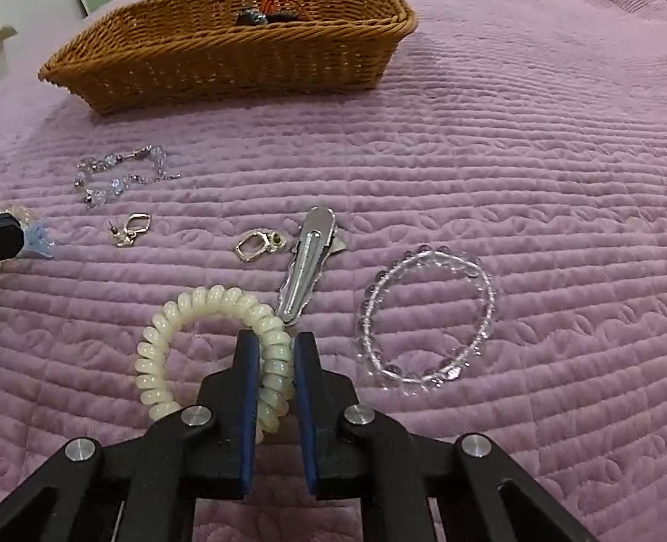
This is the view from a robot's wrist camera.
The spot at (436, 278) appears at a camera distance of 15.8cm.
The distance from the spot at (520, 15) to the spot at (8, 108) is 73.7cm.
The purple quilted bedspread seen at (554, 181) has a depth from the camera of 19.8cm.
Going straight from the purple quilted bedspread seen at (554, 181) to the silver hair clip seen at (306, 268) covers 16.0cm.
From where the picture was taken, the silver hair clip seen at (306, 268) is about 15.8cm away.
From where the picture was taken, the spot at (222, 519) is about 10.0cm away.
